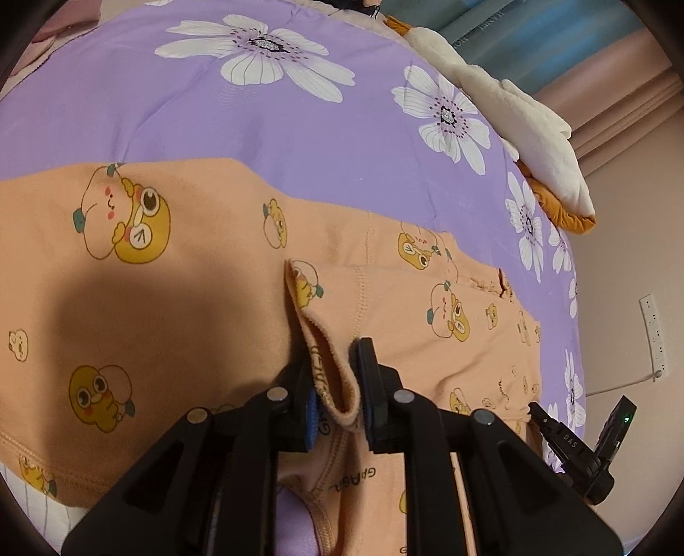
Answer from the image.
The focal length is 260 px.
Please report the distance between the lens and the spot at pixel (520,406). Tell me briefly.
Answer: Seen from the camera, the spot at pixel (520,406) lies at a depth of 20.8 centimeters.
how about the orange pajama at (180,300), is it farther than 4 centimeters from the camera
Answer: yep
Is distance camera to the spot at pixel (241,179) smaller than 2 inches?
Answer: nope
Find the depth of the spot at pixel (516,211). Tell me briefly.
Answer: The camera sees the spot at pixel (516,211) at a depth of 43.3 centimeters.
